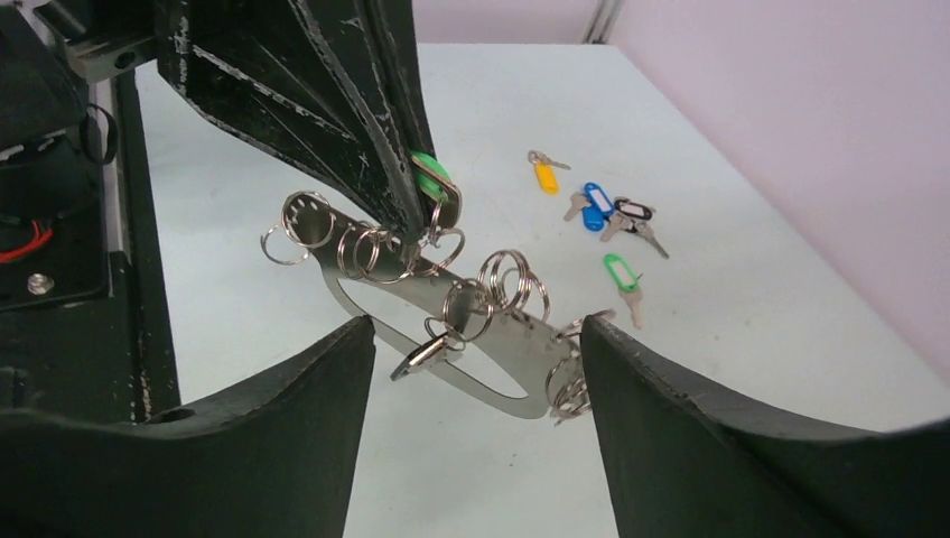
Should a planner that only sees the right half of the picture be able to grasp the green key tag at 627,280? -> yes
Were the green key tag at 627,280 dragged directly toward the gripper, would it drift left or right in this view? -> left
